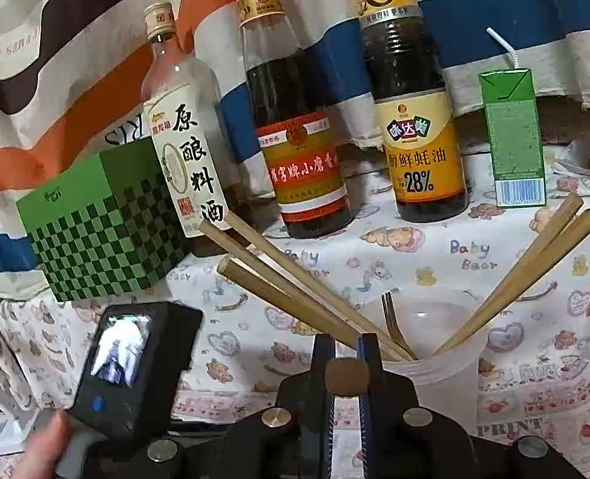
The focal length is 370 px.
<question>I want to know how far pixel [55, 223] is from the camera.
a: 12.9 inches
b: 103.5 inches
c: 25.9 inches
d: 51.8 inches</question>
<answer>a</answer>
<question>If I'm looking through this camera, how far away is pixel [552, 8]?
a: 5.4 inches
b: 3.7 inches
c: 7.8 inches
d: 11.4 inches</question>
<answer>c</answer>
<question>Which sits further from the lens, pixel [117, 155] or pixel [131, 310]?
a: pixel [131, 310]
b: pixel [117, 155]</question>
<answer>b</answer>
